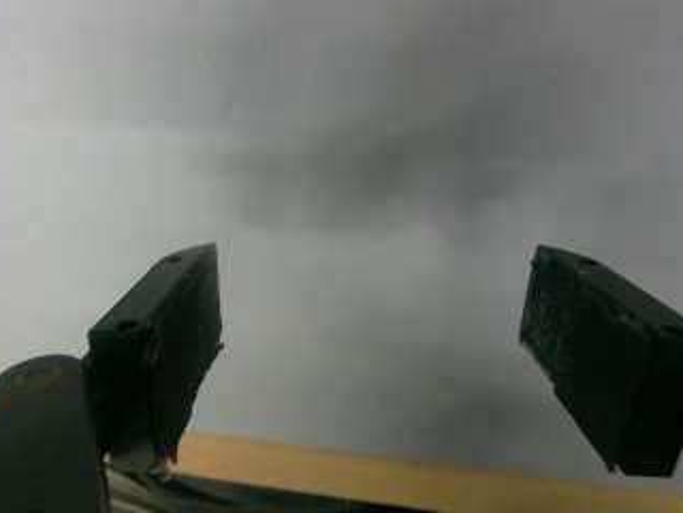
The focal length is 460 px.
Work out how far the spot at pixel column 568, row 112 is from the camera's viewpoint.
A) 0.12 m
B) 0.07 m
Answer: A
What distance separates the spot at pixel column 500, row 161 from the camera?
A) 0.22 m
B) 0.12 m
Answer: B
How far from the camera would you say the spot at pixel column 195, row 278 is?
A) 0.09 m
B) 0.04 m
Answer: A
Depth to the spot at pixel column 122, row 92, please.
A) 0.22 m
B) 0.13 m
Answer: B
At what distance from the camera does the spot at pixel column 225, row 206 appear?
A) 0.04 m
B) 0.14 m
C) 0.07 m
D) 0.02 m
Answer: B
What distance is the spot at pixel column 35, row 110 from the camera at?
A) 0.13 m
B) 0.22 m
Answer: A
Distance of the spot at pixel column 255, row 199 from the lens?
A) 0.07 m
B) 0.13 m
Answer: B
